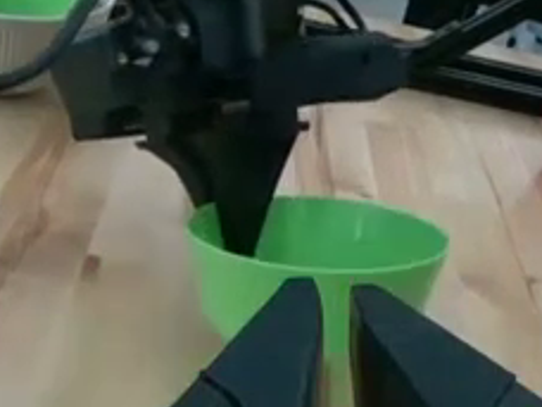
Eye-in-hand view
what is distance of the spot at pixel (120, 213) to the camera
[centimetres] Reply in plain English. The depth is 44.9 centimetres.
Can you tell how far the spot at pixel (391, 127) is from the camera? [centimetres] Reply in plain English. Maybe 62.7 centimetres.
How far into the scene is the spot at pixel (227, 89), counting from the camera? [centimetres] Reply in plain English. Somewhere near 34.0 centimetres.
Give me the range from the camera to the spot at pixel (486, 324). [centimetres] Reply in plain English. About 43.9 centimetres.
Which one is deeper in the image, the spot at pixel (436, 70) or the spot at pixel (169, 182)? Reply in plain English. The spot at pixel (436, 70) is deeper.
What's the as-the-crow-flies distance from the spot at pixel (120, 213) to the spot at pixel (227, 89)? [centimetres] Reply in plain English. My estimate is 14.0 centimetres.
